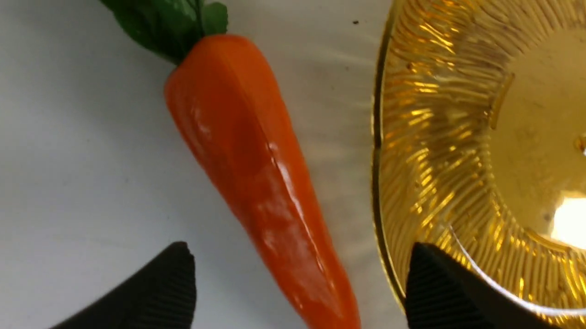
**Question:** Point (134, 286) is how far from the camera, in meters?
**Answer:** 0.089 m

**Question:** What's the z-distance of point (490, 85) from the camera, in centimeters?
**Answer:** 20.3 cm

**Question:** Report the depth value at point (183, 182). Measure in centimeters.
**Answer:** 18.3 cm

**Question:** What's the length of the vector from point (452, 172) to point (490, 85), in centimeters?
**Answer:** 4.6 cm

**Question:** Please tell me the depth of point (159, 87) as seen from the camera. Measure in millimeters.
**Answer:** 179 mm

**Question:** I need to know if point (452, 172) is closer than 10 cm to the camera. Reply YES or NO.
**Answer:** NO

